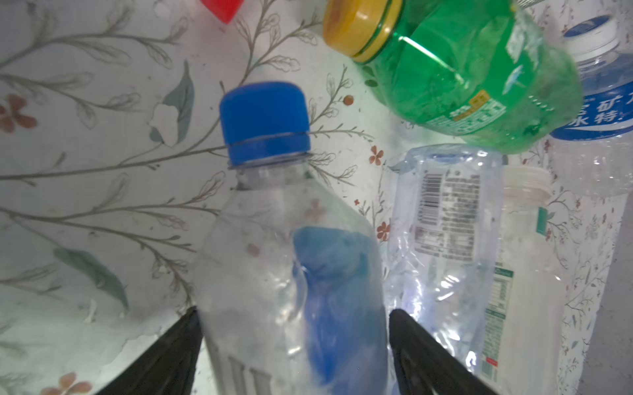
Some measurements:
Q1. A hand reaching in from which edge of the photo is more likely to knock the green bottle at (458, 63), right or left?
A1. right

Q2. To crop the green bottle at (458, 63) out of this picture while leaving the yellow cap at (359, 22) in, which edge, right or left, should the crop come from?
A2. right

